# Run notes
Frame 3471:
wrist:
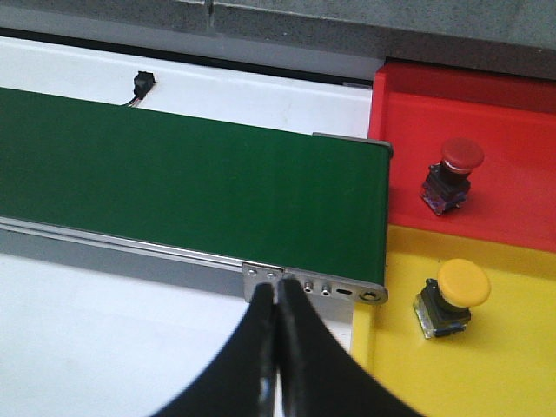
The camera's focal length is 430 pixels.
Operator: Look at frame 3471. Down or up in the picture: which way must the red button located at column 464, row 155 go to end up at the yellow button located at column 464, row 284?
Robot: down
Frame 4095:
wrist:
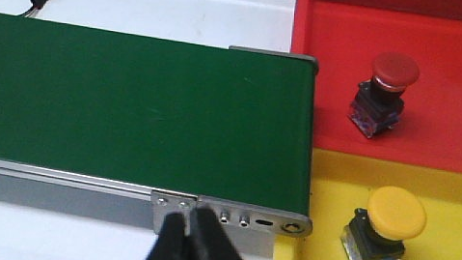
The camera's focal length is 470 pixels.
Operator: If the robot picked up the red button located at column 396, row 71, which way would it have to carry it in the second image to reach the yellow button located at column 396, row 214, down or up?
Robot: down
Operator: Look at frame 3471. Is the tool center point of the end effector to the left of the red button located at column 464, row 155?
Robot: yes
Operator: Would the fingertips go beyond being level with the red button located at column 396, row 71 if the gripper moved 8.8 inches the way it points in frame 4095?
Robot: no
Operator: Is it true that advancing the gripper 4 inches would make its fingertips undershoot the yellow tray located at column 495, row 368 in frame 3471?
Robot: yes
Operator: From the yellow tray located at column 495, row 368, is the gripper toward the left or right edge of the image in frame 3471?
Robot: left
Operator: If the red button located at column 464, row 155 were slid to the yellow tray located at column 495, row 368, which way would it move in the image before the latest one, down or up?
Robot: down
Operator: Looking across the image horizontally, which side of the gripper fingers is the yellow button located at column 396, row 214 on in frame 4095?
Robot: right
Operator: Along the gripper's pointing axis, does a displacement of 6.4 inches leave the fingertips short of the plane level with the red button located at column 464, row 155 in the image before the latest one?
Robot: yes
